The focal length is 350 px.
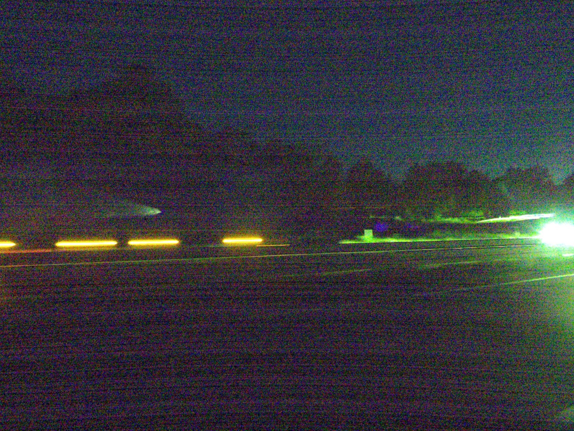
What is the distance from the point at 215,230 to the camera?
14.2m

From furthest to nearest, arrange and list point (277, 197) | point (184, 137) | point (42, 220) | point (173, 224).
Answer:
point (184, 137) → point (277, 197) → point (173, 224) → point (42, 220)

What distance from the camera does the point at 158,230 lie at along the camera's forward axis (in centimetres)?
1311

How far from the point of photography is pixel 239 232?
1476 centimetres

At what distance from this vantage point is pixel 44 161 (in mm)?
11409

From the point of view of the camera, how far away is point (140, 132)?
2967 centimetres

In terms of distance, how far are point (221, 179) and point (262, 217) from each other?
237cm

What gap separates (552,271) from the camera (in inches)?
408

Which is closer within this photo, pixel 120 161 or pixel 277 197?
pixel 120 161

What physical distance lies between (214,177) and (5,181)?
6643mm

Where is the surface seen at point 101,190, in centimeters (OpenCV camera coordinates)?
(-639, -84, 1222)

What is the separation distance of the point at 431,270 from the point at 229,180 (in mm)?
8404

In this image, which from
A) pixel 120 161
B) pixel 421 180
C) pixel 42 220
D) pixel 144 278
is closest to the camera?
pixel 144 278

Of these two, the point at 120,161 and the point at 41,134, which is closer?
the point at 120,161

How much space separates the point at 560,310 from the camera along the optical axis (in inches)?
235

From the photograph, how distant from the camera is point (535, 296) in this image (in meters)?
7.09

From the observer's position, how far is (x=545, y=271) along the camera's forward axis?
10732 millimetres

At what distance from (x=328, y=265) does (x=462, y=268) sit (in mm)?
5306

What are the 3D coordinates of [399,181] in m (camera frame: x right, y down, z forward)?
(20.20, -5.95, 63.64)

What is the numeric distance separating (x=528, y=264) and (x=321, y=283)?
8467 mm

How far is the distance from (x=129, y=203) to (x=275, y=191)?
5.93 metres

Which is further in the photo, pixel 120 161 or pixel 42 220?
pixel 120 161

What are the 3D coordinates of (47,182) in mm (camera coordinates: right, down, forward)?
(-7762, -1020, 11463)
